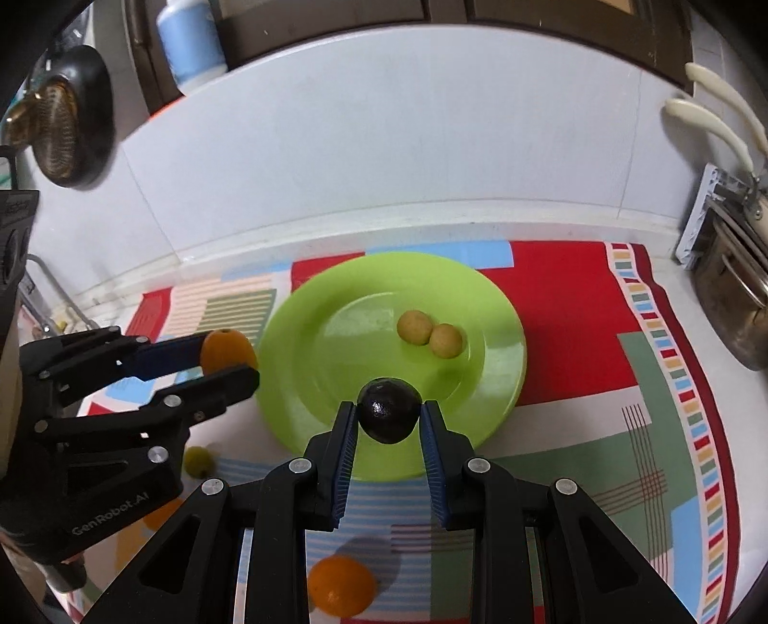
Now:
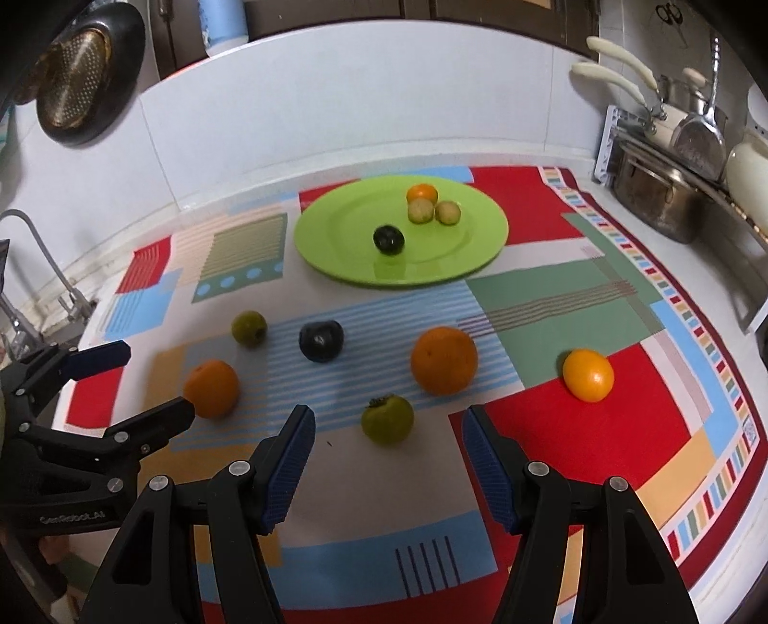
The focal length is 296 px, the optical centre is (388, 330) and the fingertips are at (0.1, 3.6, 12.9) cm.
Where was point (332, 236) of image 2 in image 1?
[300, 351]
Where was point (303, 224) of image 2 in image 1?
[279, 318]
